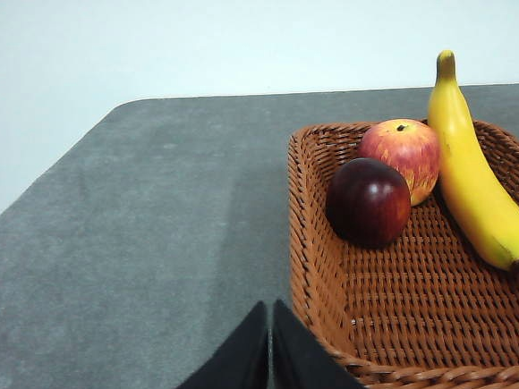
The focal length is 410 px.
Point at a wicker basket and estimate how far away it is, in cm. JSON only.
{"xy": [438, 330], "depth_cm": 25.0}
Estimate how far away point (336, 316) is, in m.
0.238
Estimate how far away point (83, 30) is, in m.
0.654
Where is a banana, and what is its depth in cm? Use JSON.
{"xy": [493, 223], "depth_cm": 28.2}
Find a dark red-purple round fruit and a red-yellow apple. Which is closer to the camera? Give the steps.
Dark red-purple round fruit: pixel (368, 201), depth ≈ 28.9 cm
Red-yellow apple: pixel (404, 143), depth ≈ 32.7 cm
Depths: 28.9 < 32.7
Closer to the camera: dark red-purple round fruit
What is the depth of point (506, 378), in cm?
16.9
